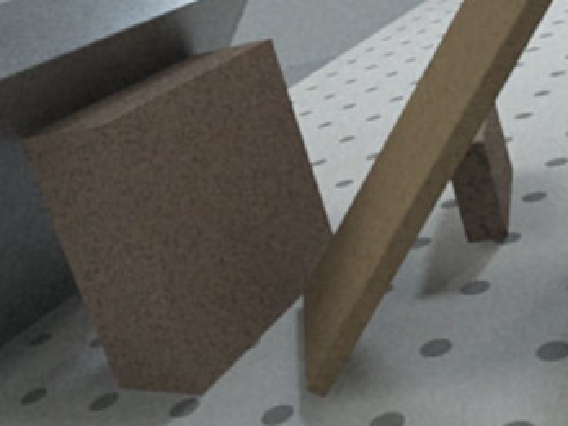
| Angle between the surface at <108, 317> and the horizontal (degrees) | 90 |
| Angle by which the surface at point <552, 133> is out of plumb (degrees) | 90 |
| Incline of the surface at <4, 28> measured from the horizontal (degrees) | 45 |
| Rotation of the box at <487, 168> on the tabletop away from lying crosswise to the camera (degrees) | 74 |
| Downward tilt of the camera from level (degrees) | 18 |
